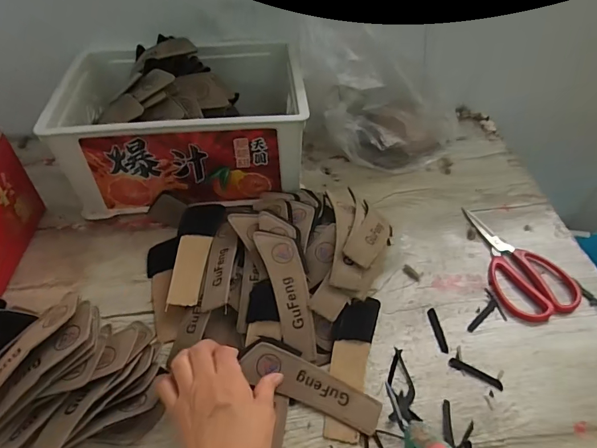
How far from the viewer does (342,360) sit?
458 millimetres

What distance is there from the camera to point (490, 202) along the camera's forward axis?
0.649 metres

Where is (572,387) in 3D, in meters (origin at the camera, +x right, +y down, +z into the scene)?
(0.295, 0.176, 0.451)

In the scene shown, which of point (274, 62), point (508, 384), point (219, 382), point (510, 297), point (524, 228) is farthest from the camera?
point (274, 62)

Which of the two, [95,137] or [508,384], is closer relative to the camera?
[508,384]

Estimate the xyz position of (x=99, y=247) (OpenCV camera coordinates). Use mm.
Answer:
(-281, 33, 593)

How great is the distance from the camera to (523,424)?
1.389 ft

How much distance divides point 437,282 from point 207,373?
31.5cm

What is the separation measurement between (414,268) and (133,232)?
401 mm

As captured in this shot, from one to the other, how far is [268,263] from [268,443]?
19.0cm

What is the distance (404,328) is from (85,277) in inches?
16.32

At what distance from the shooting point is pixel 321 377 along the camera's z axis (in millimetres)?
442

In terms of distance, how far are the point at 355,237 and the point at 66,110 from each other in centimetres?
43.1

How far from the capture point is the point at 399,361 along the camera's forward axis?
0.466m

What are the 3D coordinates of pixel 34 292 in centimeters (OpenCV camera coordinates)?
(-33.6, 8.7, 53.3)

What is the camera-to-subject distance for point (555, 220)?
0.620 metres

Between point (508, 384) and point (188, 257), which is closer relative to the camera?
point (508, 384)

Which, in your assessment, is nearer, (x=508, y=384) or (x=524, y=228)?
(x=508, y=384)

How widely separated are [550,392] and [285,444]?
285 mm

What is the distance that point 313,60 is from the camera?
574 millimetres

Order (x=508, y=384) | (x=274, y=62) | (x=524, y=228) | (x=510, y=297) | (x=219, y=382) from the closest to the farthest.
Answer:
(x=219, y=382), (x=508, y=384), (x=510, y=297), (x=524, y=228), (x=274, y=62)

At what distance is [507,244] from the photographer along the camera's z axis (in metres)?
0.579

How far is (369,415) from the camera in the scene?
0.420 m
